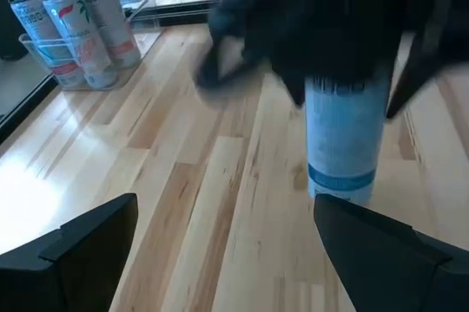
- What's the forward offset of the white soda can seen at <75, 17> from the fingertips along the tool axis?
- The remaining forward travel before the fingers are even with the white soda can seen at <75, 17> is 376 mm.
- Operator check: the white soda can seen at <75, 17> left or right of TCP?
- The white soda can seen at <75, 17> is positioned to the gripper's left.
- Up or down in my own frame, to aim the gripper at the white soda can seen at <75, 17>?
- In the gripper's frame, the vertical direction toward the white soda can seen at <75, 17> is up.
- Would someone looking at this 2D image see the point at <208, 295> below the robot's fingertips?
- Yes.
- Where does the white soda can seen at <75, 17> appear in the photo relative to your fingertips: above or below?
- In the photo, the white soda can seen at <75, 17> is above the fingertips.
